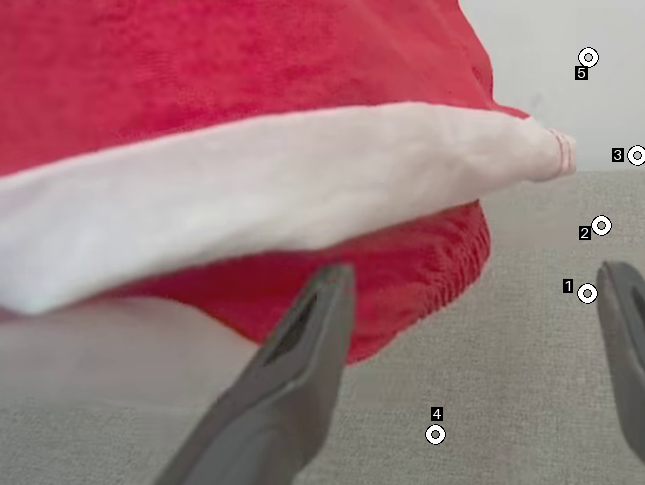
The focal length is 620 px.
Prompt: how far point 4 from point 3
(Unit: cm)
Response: 40.9

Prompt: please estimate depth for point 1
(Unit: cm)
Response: 30.9

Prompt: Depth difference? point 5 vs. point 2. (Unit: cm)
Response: 15.3

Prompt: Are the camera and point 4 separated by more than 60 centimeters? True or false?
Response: False.

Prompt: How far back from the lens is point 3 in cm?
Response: 54.3

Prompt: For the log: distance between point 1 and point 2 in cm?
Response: 7.0

